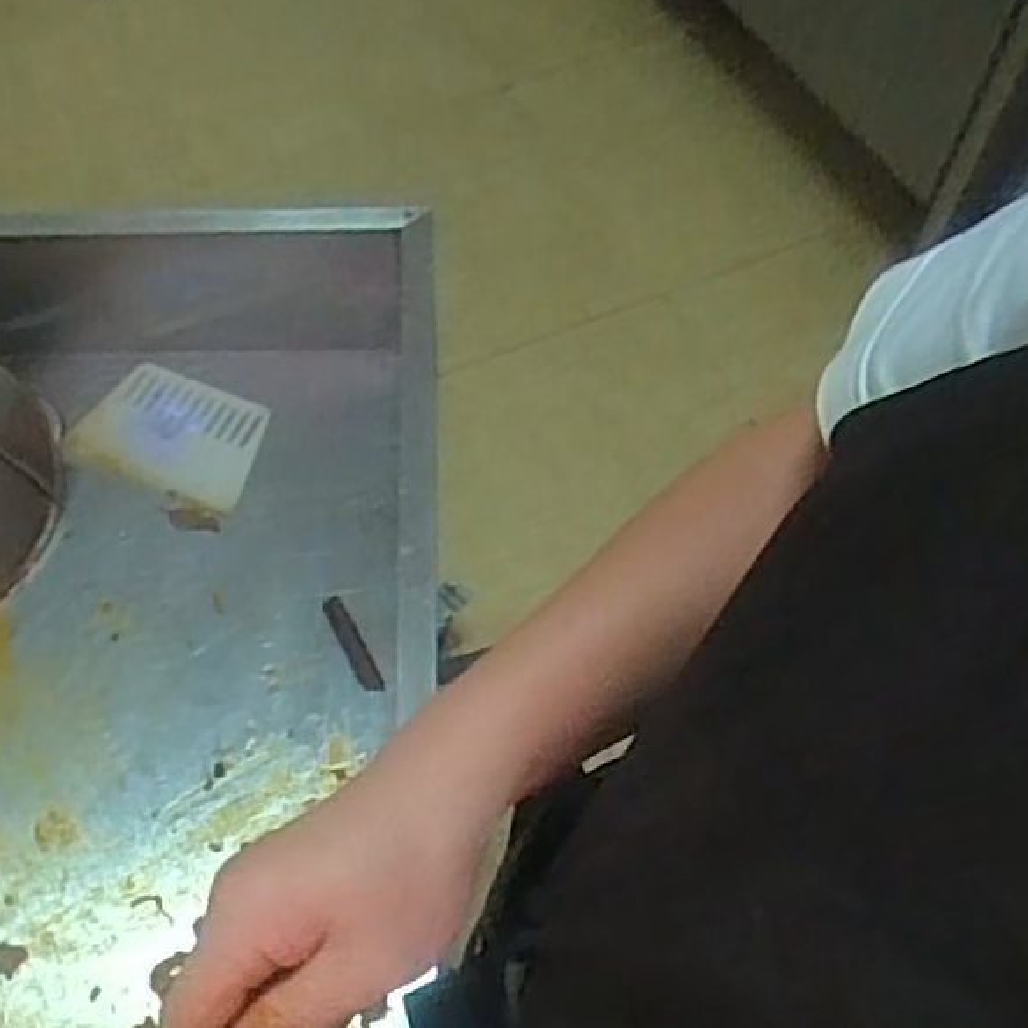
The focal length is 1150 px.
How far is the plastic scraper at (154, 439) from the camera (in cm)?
104.2
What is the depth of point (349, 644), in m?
0.945
